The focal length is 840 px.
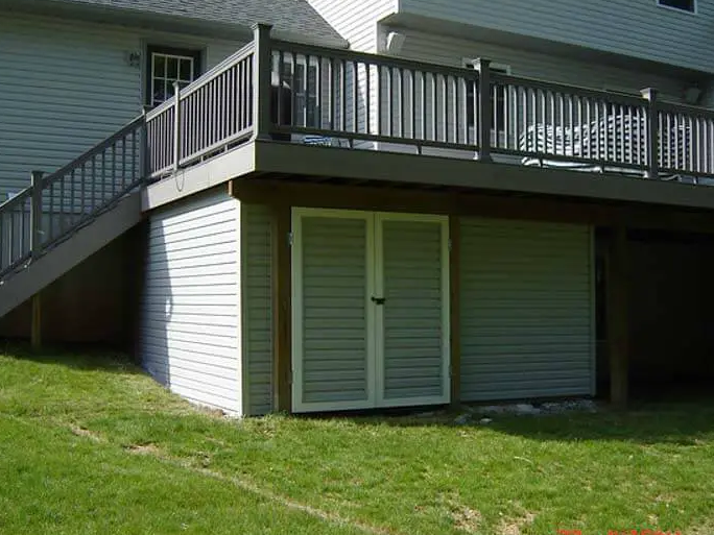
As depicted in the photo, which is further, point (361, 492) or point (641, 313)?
point (641, 313)

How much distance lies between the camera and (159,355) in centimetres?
1044

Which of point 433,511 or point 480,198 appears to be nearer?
point 433,511

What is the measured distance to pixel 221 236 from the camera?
8.77 meters

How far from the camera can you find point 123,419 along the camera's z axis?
7.67 m

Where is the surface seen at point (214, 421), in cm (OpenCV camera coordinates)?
(-134, 146, 789)

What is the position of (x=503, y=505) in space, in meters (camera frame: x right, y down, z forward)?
(1.02, 1.65, 5.78)

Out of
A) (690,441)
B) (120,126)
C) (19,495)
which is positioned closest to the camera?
(19,495)

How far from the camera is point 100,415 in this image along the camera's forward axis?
25.8 ft

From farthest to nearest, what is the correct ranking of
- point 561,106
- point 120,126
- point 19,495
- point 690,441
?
point 120,126 > point 561,106 > point 690,441 > point 19,495

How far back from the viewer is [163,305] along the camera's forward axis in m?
10.4

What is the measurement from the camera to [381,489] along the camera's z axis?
19.8ft

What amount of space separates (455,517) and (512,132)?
16.2ft

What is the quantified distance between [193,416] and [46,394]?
1649 millimetres

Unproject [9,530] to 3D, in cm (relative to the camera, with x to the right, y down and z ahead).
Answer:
(-196, 149, 473)

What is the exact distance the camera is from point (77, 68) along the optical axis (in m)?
12.4

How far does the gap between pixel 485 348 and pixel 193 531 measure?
228 inches

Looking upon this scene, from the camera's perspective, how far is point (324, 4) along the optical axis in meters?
14.5

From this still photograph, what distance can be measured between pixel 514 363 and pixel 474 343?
2.05ft

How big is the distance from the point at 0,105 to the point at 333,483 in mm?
8529

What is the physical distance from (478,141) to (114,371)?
16.9 feet

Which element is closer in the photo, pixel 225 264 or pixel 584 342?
pixel 225 264

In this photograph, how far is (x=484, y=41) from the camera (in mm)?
13804
